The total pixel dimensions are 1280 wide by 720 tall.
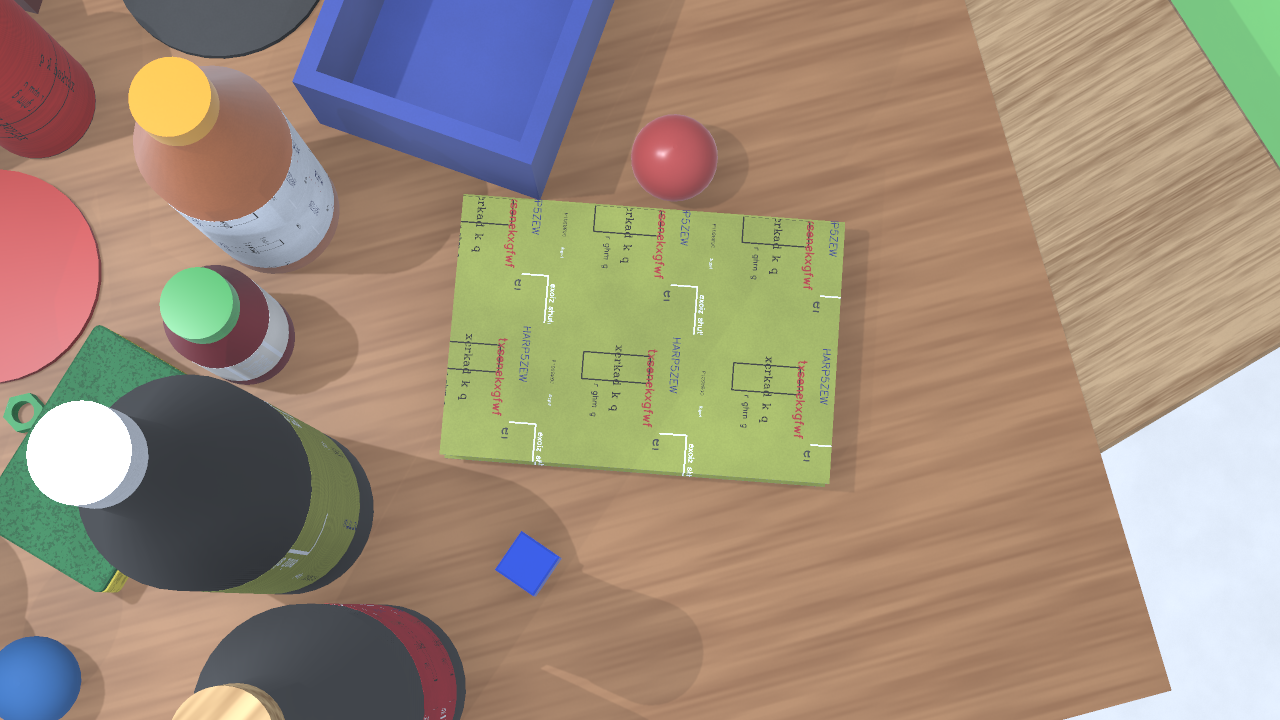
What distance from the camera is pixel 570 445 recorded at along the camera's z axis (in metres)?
0.777

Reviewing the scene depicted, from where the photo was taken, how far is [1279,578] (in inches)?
56.40

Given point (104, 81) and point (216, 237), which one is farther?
point (104, 81)

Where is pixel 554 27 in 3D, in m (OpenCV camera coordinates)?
(-0.040, -0.157, 0.823)

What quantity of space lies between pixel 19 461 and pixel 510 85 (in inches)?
11.02

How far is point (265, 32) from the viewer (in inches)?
32.35

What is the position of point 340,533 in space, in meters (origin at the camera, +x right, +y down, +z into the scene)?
(-0.124, 0.072, 0.720)

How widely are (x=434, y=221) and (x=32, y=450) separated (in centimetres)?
33.8

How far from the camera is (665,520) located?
79.3cm

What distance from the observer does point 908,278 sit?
31.84 inches

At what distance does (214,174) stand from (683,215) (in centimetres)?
22.3

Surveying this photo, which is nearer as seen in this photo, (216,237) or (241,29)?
(216,237)

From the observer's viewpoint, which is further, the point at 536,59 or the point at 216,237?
the point at 536,59

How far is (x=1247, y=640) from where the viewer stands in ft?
4.676

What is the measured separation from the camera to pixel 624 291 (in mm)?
787

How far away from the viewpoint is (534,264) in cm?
78.9

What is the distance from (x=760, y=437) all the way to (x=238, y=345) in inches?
9.11

